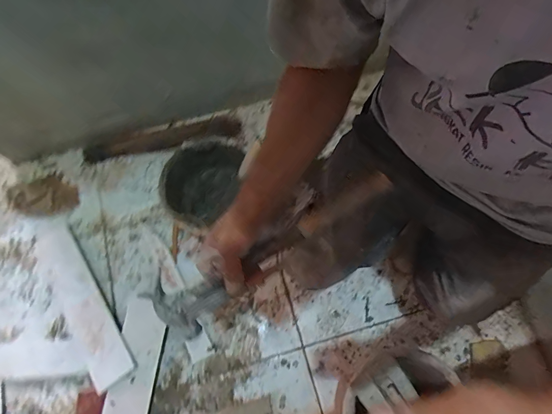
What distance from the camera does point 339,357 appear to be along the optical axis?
0.969m

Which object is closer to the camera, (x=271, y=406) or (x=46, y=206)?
(x=271, y=406)

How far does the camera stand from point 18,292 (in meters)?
1.047

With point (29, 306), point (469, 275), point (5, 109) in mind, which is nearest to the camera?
point (469, 275)

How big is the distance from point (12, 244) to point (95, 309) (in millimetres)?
411

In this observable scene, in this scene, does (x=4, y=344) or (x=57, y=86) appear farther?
(x=4, y=344)

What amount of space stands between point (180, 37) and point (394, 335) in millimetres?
1179

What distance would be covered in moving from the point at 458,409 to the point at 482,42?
0.237m

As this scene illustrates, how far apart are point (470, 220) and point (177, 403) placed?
0.876 metres

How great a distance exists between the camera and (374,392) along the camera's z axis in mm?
761

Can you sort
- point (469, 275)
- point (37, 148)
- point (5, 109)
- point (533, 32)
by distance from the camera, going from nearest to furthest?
point (533, 32), point (469, 275), point (5, 109), point (37, 148)

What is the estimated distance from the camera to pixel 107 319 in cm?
96.8

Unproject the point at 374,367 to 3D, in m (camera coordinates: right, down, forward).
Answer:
(0.228, 0.372, 0.788)

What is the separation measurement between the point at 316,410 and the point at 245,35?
4.461ft

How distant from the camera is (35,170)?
1.168 metres

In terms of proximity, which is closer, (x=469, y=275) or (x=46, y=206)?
(x=469, y=275)

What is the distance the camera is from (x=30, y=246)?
108.7 cm

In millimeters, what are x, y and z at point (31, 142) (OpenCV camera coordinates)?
(-770, -205, 1071)

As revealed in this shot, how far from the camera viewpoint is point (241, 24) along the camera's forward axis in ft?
4.527

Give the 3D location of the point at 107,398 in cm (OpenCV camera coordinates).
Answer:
(-43.9, 50.1, 88.7)

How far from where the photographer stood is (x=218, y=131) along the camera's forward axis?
1180mm

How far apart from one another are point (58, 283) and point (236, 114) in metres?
0.806

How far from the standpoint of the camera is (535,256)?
0.517 metres
